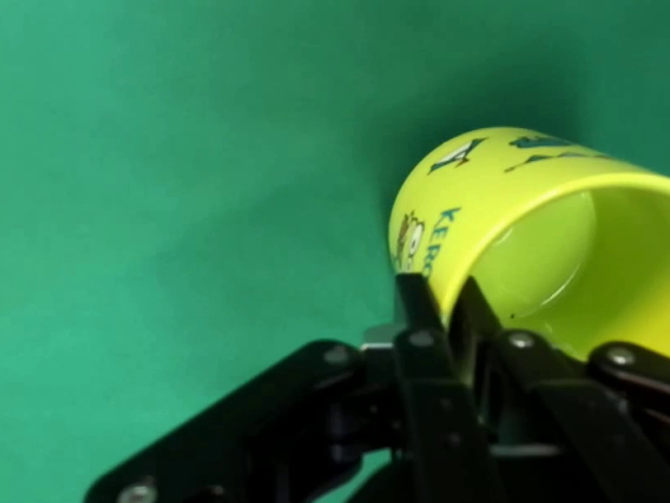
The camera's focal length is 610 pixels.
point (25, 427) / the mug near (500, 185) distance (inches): 8.4
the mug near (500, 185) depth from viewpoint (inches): 6.4
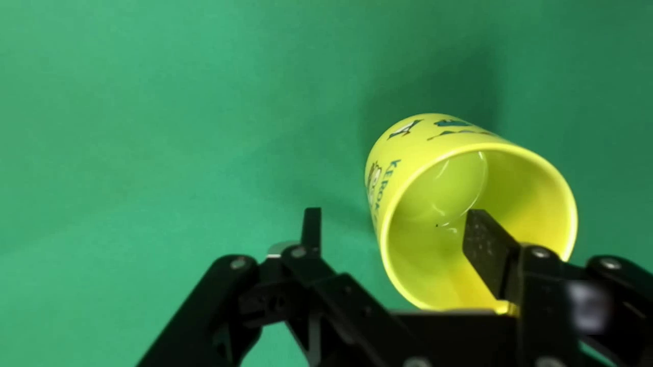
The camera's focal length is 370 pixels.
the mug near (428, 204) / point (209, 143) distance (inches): 5.9
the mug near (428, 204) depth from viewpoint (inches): 9.7
